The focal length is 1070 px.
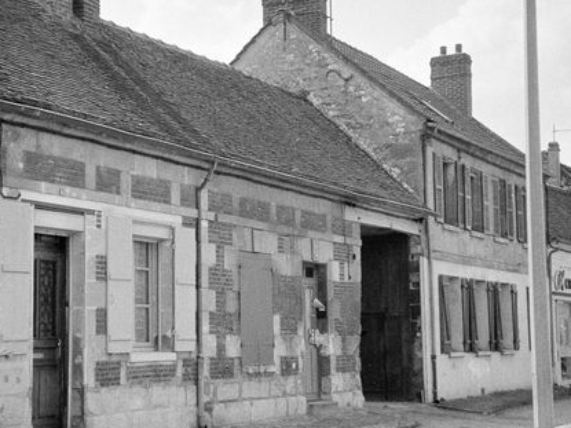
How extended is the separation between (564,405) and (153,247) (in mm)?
13755

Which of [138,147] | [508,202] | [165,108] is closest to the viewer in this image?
[138,147]

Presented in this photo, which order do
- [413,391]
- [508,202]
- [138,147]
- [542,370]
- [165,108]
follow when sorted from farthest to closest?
[508,202]
[413,391]
[165,108]
[138,147]
[542,370]

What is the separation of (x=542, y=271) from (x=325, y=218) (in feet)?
24.2

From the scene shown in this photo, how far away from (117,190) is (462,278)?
13.0 m

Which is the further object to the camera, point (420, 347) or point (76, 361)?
point (420, 347)

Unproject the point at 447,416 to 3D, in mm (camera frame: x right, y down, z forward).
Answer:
(3001, 3755, 20283)

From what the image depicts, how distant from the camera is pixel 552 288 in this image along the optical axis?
30610mm

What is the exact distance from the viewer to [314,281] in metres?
18.4

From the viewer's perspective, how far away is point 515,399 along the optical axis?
24057mm

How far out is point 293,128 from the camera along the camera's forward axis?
68.5 feet

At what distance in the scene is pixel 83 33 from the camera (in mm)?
16610

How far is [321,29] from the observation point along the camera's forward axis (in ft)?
81.6

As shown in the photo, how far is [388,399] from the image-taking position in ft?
73.8

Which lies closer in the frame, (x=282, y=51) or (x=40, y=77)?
(x=40, y=77)

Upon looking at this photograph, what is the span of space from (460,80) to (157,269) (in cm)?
2000

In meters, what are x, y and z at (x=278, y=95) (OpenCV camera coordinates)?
(-0.15, -2.53, 22.90)

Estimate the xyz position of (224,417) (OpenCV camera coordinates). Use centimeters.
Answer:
(-87, 291, 1535)

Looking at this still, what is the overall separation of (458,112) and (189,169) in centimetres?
1769

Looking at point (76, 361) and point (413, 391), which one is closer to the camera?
point (76, 361)

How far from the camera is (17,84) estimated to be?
39.8 ft

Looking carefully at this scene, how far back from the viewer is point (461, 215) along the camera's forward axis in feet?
80.9

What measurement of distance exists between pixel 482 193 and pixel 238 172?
11934mm
